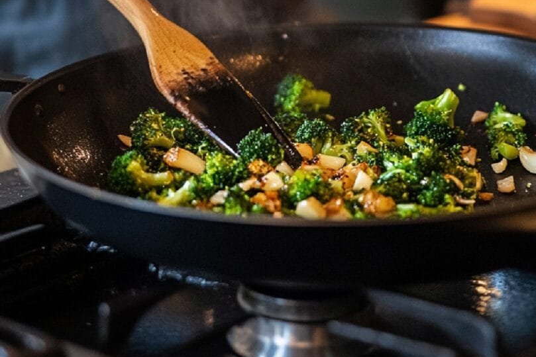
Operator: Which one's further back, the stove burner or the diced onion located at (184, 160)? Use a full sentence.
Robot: As for the stove burner and the diced onion located at (184, 160), the farther away is the diced onion.
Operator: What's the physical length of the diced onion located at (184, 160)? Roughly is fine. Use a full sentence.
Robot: Taking its longest dimension, the diced onion located at (184, 160) measures about 1 in.
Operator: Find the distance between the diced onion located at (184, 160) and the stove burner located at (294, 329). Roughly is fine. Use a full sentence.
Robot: From the diced onion located at (184, 160) to the stove burner located at (294, 329) it is 7 in.
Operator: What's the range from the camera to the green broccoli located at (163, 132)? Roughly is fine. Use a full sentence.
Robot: From the viewpoint of this photo, the green broccoli located at (163, 132) is 40 in away.
